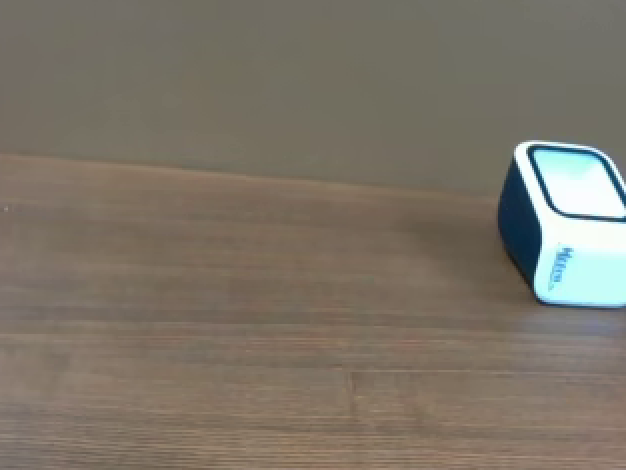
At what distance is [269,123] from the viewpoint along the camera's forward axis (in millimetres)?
599

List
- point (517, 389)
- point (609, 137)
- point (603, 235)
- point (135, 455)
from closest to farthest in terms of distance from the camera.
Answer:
point (135, 455), point (517, 389), point (603, 235), point (609, 137)

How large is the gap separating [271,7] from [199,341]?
11.81 inches

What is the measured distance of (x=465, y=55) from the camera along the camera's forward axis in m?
0.580

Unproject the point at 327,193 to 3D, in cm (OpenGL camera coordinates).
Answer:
(1.3, 3.8, -60.3)

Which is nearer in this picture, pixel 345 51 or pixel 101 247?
pixel 101 247

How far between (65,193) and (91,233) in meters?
0.071

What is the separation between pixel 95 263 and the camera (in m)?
0.455

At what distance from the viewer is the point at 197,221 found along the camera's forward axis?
526mm

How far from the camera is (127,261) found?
46.3 cm

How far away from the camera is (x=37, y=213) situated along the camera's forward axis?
507mm

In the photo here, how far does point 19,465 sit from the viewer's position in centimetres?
29.7

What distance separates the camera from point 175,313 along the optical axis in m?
0.417

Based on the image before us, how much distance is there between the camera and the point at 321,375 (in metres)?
0.381

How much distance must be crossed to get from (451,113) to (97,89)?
0.319m

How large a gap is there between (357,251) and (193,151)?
7.68 inches

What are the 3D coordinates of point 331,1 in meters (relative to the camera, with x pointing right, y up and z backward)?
(0.015, 0.196, -0.550)

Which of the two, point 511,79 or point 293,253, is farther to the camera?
point 511,79

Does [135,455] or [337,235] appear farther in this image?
[337,235]

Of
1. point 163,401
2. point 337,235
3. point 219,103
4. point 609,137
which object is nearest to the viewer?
point 163,401

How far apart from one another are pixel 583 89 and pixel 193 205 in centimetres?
37.1

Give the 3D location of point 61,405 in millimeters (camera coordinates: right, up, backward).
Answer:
(-131, -89, -335)

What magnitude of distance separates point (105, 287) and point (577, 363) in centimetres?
31.6
